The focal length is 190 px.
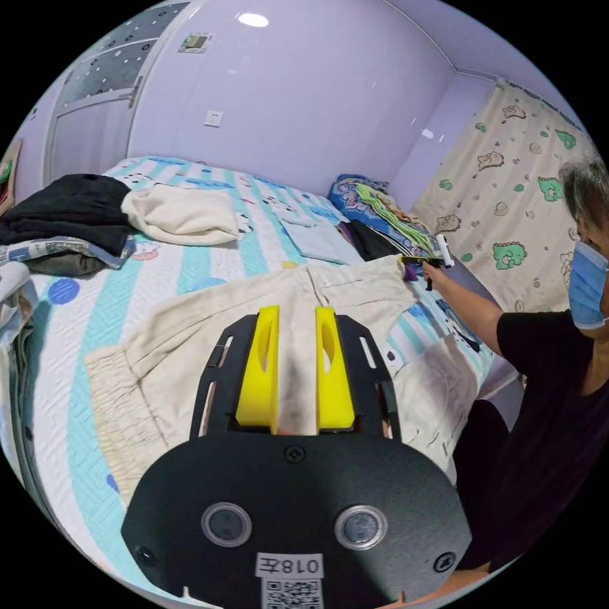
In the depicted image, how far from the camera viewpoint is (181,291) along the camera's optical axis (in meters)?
0.342

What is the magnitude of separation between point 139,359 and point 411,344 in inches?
28.42

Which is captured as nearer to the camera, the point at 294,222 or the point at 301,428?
the point at 301,428

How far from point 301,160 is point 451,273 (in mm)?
1678

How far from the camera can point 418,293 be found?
3.345 ft

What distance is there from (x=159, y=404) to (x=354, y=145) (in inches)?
86.20

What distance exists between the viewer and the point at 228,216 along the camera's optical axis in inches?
19.70

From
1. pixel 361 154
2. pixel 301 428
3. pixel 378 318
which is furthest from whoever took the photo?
pixel 361 154

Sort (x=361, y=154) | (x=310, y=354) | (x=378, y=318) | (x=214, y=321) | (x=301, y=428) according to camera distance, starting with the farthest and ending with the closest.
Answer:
1. (x=361, y=154)
2. (x=378, y=318)
3. (x=310, y=354)
4. (x=214, y=321)
5. (x=301, y=428)

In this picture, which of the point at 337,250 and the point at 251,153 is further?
the point at 251,153

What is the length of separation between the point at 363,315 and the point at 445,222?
157.1 cm

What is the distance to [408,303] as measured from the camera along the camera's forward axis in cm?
82.6

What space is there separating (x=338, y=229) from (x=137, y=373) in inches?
44.13

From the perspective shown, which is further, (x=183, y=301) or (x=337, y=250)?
(x=337, y=250)

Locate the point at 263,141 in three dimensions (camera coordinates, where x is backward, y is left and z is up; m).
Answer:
(-1.181, 0.325, 1.328)

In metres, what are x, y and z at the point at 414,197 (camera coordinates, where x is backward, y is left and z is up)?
(-1.597, -1.146, 1.113)

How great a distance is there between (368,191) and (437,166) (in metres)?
0.842

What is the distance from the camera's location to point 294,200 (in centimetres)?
123.4

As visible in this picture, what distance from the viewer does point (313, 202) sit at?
141.6cm

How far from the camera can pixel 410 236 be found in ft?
3.899

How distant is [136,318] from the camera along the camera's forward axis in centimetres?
25.0

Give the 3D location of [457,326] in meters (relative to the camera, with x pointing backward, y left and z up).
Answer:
(-0.966, -0.971, -0.136)

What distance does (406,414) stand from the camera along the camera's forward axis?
1.064 ft
